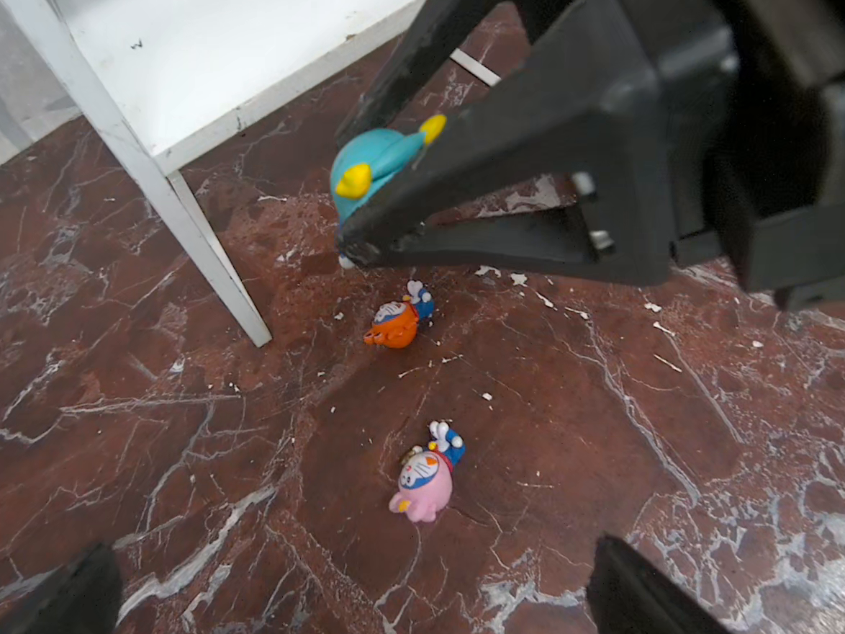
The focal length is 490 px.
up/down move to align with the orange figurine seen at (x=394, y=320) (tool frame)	down: 6.5 cm
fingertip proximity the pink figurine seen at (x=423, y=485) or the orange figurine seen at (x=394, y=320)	the pink figurine
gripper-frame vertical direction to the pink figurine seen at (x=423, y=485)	down
